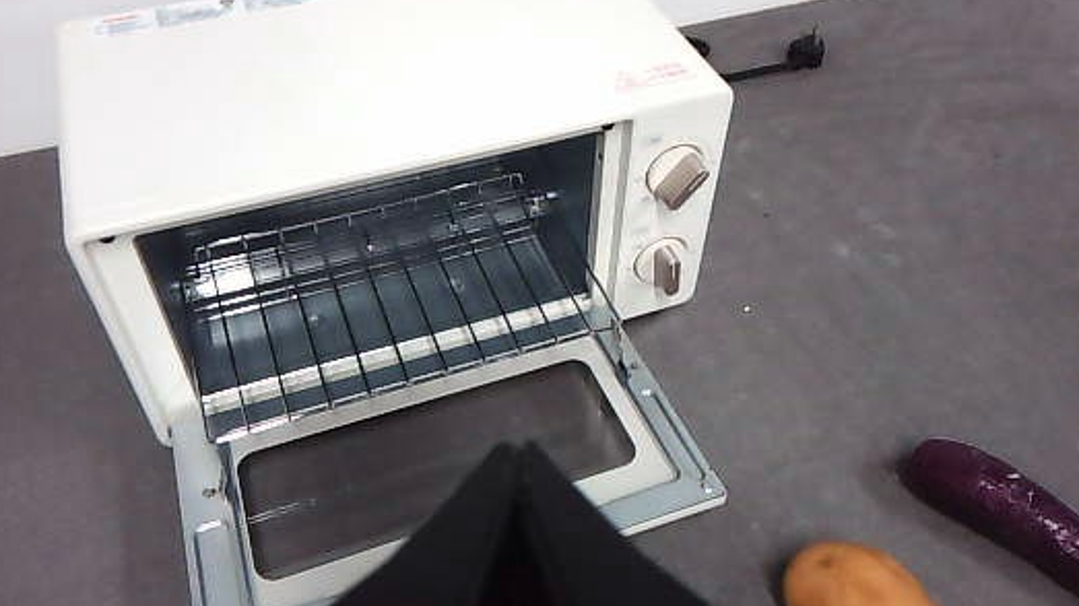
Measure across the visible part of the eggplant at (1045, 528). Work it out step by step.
Actual size: about 3.8 cm
Edges: (1025, 560), (1062, 503)
Size in pixels = sqrt((1062 - 1025)^2 + (560 - 503)^2) = 68 px
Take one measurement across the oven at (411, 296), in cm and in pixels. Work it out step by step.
Actual size: about 36.0 cm
Edges: (112, 345), (705, 249)
Size in pixels = sqrt((705 - 112)^2 + (345 - 249)^2) = 601 px
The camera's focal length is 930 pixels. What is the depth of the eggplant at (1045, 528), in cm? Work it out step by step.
Distance = focal length * actual size / size in pixels = 930 * 3.8 / 68 = 52.0 cm
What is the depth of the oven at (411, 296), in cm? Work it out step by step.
Distance = focal length * actual size / size in pixels = 930 * 36.0 / 601 = 55.7 cm
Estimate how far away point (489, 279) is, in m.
0.662
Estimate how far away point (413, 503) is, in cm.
57.1
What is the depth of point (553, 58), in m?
0.541
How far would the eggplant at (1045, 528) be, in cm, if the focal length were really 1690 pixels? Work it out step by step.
Distance = focal length * actual size / size in pixels = 1690 * 3.8 / 68 = 94.4 cm
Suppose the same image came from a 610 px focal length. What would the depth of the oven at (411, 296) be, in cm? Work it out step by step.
Distance = focal length * actual size / size in pixels = 610 * 36.0 / 601 = 36.5 cm
